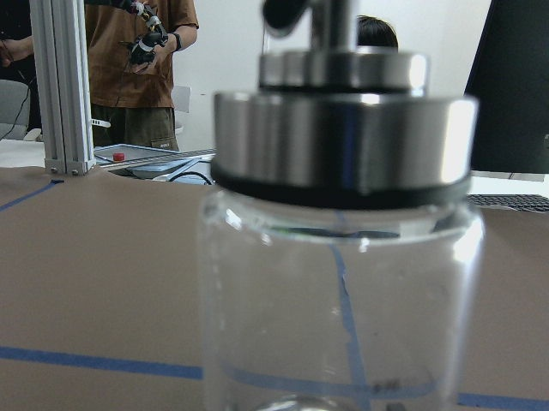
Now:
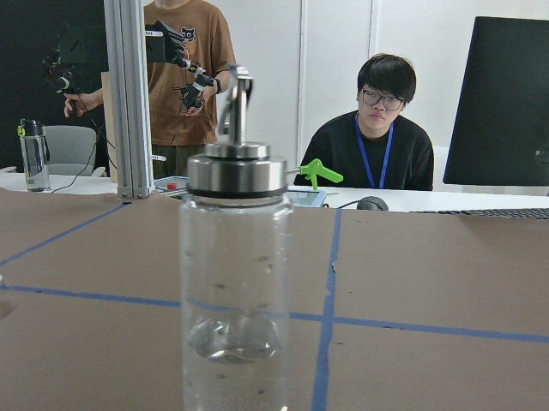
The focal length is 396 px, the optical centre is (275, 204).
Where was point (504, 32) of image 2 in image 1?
out of view
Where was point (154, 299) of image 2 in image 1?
[87, 356]
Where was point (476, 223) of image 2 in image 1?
[493, 219]
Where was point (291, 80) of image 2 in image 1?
[255, 41]
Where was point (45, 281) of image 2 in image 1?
out of view
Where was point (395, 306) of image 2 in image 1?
[453, 360]
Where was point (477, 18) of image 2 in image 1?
out of view
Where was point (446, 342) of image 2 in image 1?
out of view
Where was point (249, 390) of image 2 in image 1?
out of view
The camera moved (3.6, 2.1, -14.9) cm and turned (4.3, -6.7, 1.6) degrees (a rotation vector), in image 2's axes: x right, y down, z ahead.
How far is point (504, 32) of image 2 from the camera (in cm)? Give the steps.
Same point in image 1: out of view, so can't triangulate
Estimated depth ≈ 71.4 cm
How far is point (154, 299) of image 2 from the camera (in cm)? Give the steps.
Same point in image 1: (87, 356)
Lens distortion: small
Without the rotation = (87, 356) rotated by (-4.3, 6.7, -1.6) degrees = (141, 388)
Parallax in y = 388 - 299 = 89 px
Pixels from centre = 388 - 204 = 184 px
Depth = (focal length × move down - pixels from centre × move ahead) / parallax = (396 × 2.1 - 184 × (-14.9)) / 89 = (831.6 - (-2741.6)) / 89 = 3573.2 / 89 = 40.1 cm
